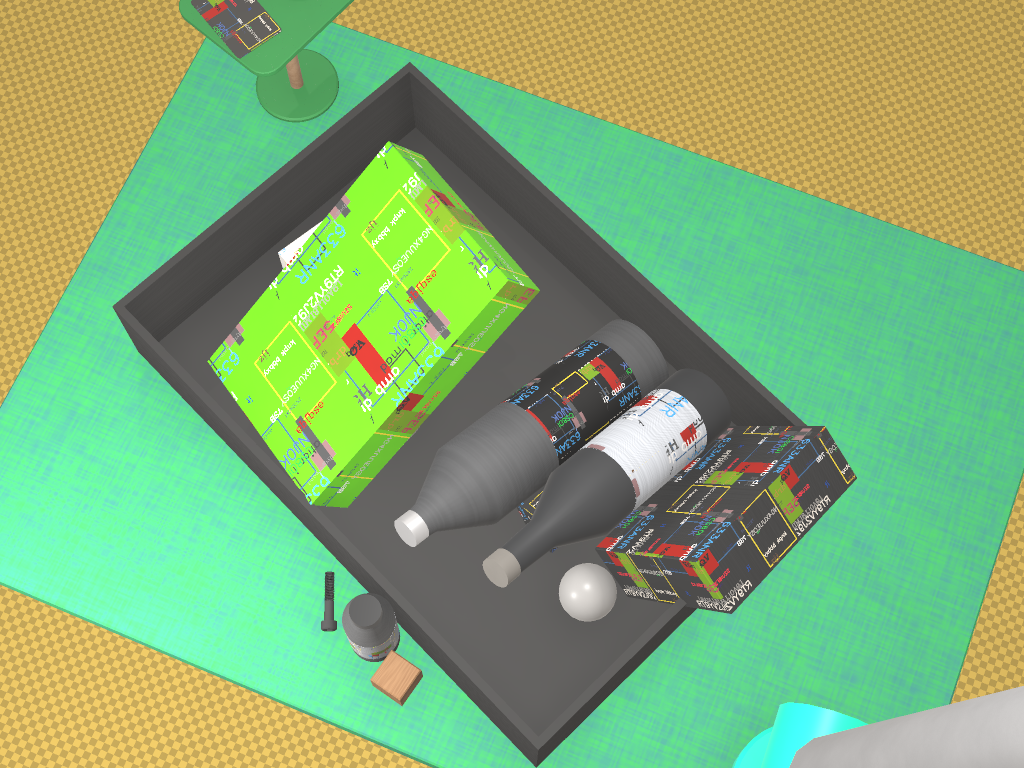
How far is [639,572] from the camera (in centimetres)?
154.1

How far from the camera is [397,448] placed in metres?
1.564

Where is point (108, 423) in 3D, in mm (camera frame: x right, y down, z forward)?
(-418, 41, 1698)

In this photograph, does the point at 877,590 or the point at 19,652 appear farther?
the point at 19,652

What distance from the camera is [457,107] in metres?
1.693

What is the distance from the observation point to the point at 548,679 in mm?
1602

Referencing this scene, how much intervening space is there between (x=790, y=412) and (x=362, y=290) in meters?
0.426

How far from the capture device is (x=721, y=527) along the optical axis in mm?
1466

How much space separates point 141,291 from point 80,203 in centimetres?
95.7

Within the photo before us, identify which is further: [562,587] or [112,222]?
[112,222]

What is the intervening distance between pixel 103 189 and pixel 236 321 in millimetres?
885

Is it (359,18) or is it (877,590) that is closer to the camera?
(877,590)

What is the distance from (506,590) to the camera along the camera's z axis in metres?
1.633

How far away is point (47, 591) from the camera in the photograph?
163.6 cm

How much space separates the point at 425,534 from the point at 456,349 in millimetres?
171

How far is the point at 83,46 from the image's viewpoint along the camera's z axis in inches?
102.73

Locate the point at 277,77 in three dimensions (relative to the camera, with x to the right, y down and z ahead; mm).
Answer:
(-263, -343, 1834)
